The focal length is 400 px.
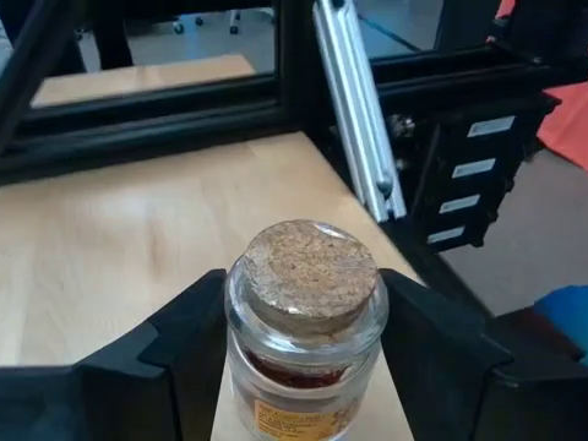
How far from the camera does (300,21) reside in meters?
0.253

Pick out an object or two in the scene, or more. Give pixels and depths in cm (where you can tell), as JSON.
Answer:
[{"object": "silver strut", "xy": [358, 112], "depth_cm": 23.9}, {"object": "small glass jar", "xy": [305, 321]}]

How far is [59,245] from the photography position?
0.680 feet

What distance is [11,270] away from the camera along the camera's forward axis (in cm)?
19.4

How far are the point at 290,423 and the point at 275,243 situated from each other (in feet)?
0.147

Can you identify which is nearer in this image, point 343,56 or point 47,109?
point 343,56

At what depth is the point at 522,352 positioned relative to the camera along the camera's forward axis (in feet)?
0.215

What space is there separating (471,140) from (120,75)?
1.109 ft

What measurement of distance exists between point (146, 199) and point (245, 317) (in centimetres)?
17.8

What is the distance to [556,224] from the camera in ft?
4.633

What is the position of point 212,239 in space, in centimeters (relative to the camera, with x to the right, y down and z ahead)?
(-4.5, 1.0, 21.5)

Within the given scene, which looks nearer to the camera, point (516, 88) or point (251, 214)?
point (251, 214)

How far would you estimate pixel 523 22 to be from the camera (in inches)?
14.19

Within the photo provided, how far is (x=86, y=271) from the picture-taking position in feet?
0.639

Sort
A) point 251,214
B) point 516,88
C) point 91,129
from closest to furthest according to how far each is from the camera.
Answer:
1. point 251,214
2. point 91,129
3. point 516,88

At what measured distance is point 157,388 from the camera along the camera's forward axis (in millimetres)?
52

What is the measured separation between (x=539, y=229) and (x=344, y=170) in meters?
1.379

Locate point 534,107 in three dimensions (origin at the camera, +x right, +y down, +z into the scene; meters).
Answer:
(0.206, -0.098, 0.357)
